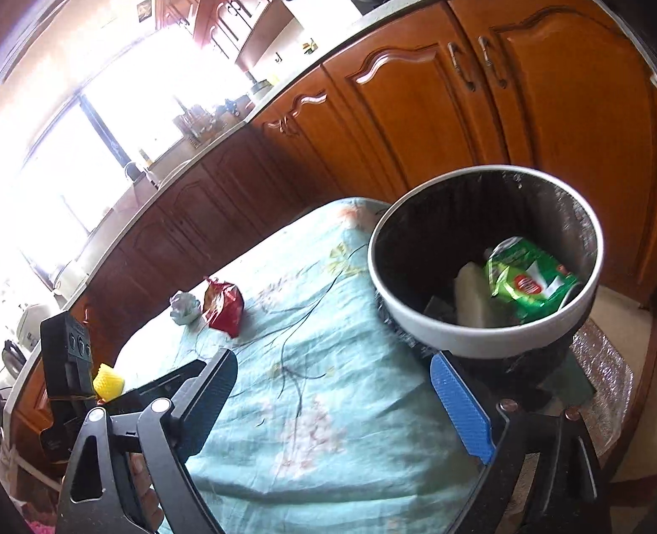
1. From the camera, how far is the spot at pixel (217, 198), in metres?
1.393 m.
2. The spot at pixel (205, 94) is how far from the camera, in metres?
1.580 m.
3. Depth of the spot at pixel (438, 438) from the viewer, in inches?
5.1 in.
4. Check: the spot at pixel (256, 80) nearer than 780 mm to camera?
No.
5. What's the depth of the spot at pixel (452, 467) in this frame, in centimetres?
11.1 cm.
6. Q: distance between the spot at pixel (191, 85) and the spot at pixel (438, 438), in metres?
2.460 m.
